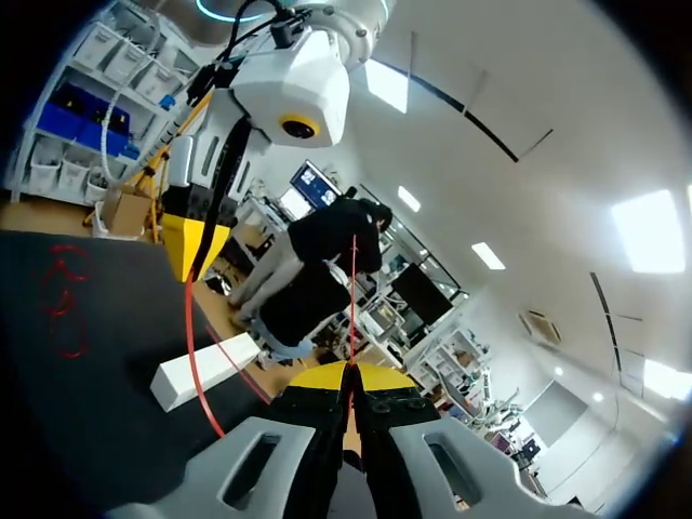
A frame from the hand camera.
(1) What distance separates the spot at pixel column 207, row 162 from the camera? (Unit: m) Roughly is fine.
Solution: 0.11 m
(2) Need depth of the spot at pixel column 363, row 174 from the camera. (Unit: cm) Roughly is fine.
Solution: 568 cm
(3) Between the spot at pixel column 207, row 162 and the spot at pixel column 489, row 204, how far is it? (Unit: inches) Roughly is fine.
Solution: 111 in
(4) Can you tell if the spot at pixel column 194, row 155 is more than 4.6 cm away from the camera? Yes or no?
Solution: yes
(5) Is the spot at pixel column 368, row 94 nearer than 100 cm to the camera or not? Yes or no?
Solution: no
